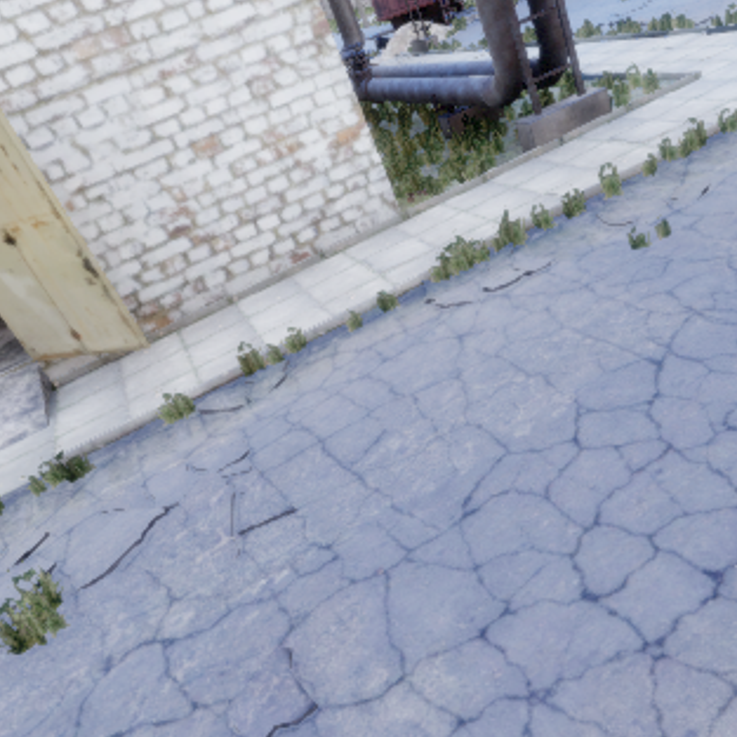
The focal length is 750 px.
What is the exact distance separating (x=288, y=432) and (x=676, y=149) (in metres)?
7.30

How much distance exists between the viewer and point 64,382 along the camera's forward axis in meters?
12.7

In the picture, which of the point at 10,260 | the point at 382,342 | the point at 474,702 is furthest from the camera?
the point at 10,260

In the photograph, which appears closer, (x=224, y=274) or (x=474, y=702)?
(x=474, y=702)

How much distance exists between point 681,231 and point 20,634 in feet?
26.4

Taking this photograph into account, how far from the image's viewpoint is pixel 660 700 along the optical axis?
12.8 feet

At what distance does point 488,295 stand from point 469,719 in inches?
237

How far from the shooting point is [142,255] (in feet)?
42.4

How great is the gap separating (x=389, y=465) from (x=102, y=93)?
26.5 feet

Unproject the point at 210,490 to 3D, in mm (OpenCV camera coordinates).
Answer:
(-1498, 1238, 7749)

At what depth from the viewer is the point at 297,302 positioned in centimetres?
1194

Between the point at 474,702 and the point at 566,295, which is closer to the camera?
the point at 474,702

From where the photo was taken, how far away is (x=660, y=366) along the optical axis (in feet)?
21.8

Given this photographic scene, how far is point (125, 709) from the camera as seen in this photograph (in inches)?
224

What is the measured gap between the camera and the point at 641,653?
4201mm

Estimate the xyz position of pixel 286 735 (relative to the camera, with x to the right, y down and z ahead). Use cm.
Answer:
(-50, 236, 484)

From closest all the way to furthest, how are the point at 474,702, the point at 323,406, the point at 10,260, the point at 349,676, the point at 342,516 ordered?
1. the point at 474,702
2. the point at 349,676
3. the point at 342,516
4. the point at 323,406
5. the point at 10,260

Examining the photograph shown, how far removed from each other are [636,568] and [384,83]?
17.9 meters

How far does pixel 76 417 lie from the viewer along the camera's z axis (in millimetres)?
11241

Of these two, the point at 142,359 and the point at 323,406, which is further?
the point at 142,359

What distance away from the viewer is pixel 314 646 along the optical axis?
542 cm

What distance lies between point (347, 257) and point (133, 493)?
5.91 m

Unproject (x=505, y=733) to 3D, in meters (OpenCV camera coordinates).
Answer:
(0.80, 2.11, 4.16)
